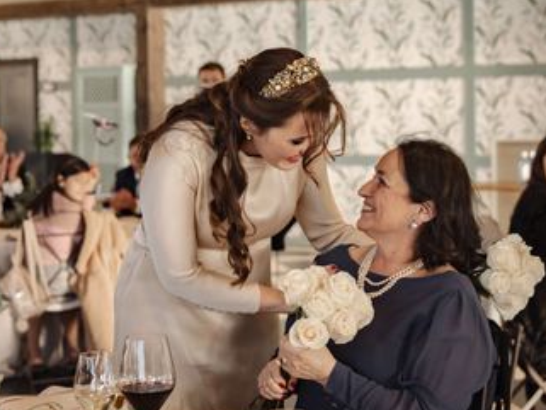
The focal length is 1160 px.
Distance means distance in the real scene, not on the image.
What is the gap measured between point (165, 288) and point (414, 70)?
7.81m

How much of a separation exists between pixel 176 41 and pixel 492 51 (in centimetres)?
322

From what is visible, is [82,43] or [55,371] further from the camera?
[82,43]

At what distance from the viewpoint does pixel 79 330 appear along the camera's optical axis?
22.1 feet

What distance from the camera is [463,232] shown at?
8.76ft

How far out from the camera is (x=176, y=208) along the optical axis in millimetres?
2861

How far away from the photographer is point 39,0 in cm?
1223

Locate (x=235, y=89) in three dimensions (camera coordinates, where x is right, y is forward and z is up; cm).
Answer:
(-9, 282, 28)

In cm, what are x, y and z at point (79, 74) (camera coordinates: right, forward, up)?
(-202, 1223, 137)

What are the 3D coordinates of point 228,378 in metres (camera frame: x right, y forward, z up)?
(-0.11, 3.05, -0.45)

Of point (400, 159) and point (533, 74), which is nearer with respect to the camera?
point (400, 159)

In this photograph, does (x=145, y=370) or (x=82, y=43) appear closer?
(x=145, y=370)

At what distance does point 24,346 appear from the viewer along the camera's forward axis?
22.0 feet

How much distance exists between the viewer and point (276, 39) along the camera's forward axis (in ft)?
36.4

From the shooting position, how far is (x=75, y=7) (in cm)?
1186

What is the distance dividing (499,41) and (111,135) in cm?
417

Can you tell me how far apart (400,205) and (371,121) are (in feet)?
26.7

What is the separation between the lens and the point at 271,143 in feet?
9.15

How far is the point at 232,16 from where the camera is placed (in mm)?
11236

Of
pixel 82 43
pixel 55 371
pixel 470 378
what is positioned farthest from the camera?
pixel 82 43

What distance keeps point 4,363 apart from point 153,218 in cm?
409

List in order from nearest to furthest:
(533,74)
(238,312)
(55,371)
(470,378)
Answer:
(470,378)
(238,312)
(55,371)
(533,74)

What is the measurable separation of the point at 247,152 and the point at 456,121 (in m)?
7.59
